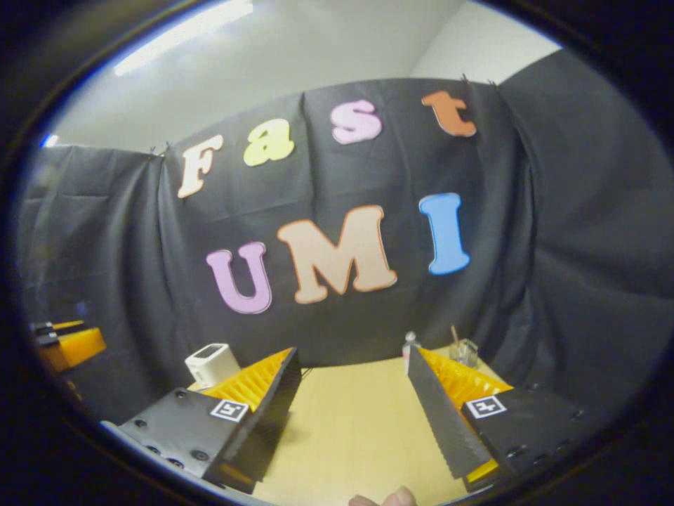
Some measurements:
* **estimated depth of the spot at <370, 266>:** 76.4 centimeters
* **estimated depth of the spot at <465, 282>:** 73.3 centimeters
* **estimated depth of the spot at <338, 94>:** 80.8 centimeters
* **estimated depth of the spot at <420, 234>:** 75.6 centimeters
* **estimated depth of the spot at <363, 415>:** 45.7 centimeters
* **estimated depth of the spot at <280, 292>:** 79.7 centimeters
